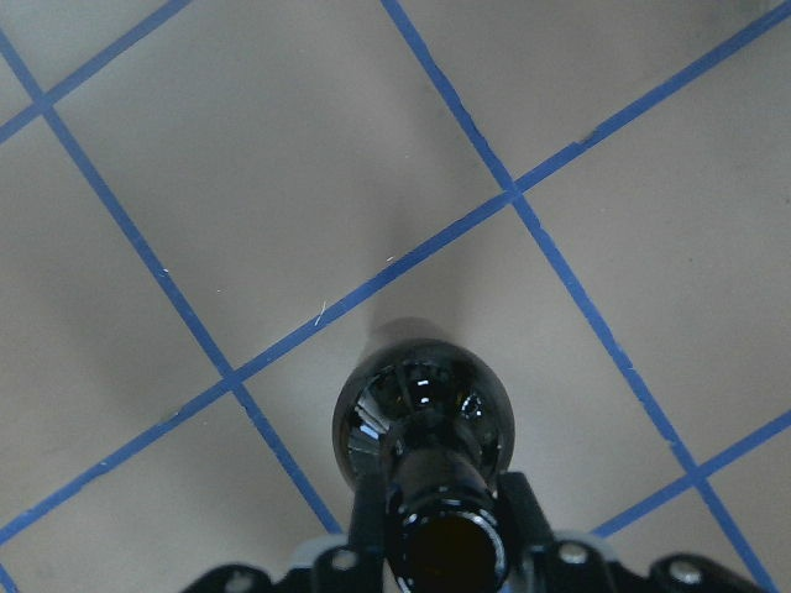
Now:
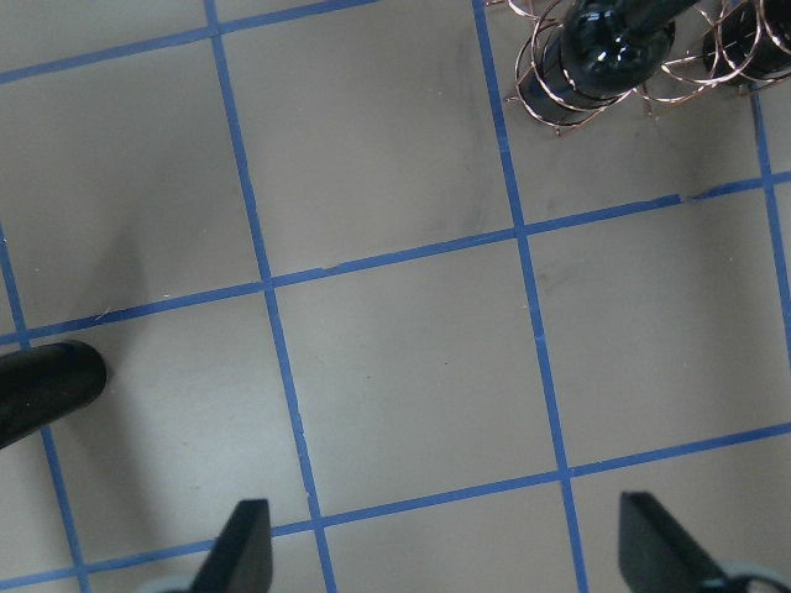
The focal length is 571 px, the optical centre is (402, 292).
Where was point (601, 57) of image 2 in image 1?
out of view
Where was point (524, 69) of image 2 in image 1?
out of view
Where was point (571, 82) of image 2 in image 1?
out of view
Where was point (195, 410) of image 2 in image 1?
hidden
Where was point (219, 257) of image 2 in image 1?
[438, 183]
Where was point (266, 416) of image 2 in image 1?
[576, 364]
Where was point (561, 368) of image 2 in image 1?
out of view
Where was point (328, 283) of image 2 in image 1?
[591, 158]
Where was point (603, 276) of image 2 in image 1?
out of view
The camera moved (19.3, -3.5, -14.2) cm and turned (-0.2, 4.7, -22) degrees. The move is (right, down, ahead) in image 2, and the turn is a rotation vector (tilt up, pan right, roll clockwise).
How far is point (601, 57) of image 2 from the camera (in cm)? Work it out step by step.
Same point in image 1: out of view, so can't triangulate
Depth by eye: about 36.4 cm
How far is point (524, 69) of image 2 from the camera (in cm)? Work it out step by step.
Same point in image 1: out of view, so can't triangulate
Depth by eye: about 52.4 cm
